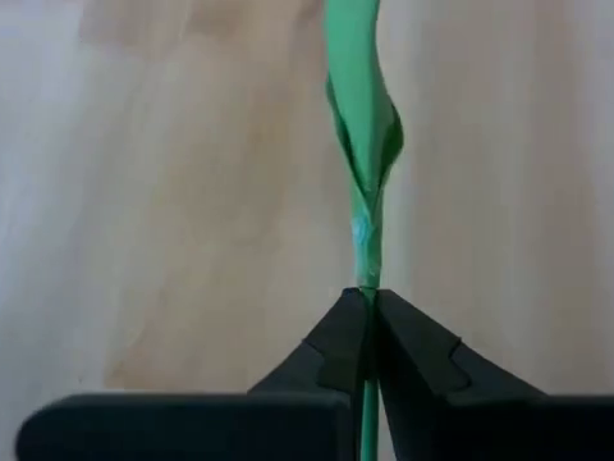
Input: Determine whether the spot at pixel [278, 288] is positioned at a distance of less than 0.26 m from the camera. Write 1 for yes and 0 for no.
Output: 1
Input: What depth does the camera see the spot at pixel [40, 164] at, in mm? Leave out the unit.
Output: 142
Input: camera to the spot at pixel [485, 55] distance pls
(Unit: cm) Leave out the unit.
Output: 15
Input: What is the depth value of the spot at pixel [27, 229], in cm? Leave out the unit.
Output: 13
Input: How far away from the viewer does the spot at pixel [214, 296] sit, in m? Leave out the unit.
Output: 0.13
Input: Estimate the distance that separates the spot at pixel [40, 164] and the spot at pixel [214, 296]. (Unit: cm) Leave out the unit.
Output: 8
